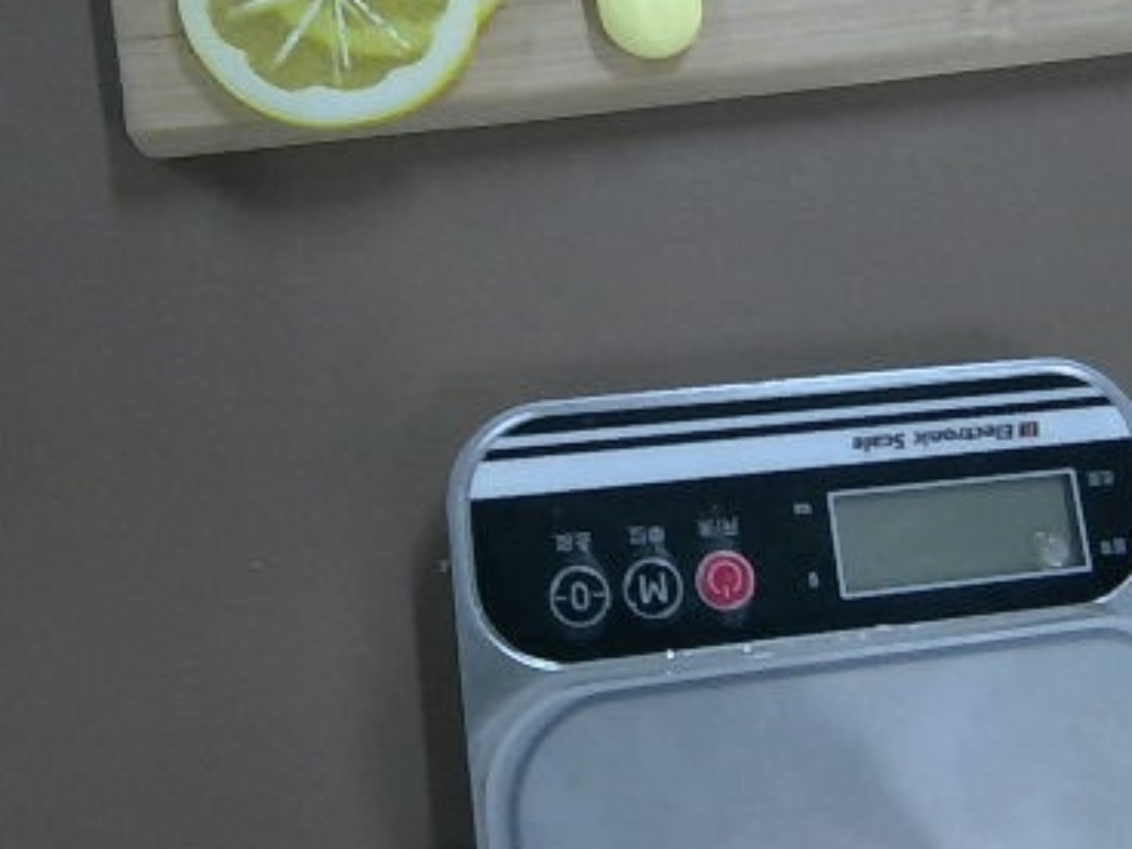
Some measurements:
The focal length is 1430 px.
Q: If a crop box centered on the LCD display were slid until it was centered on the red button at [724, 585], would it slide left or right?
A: left
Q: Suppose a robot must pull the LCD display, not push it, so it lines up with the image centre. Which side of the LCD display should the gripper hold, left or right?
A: left
